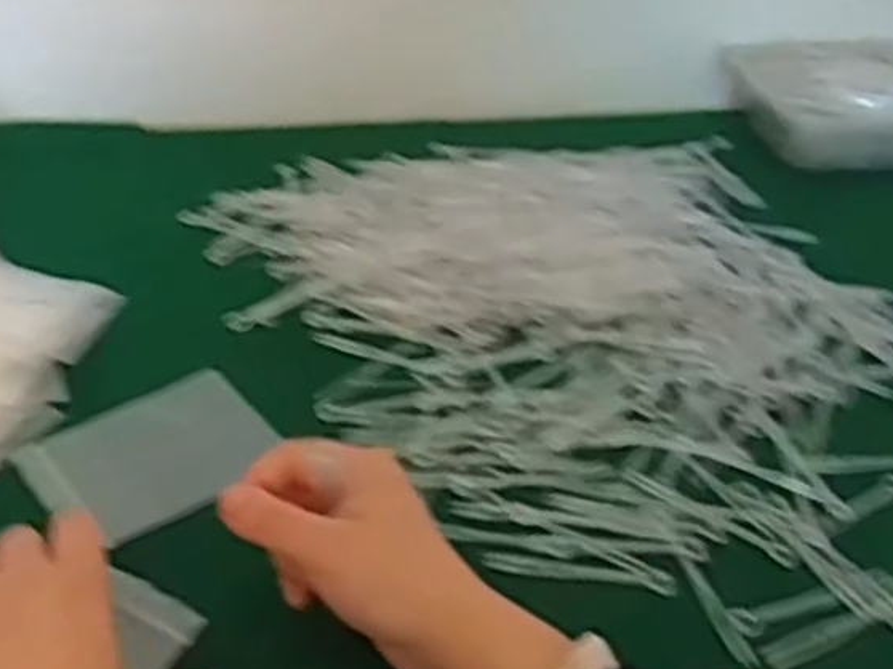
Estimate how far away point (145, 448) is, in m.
0.574
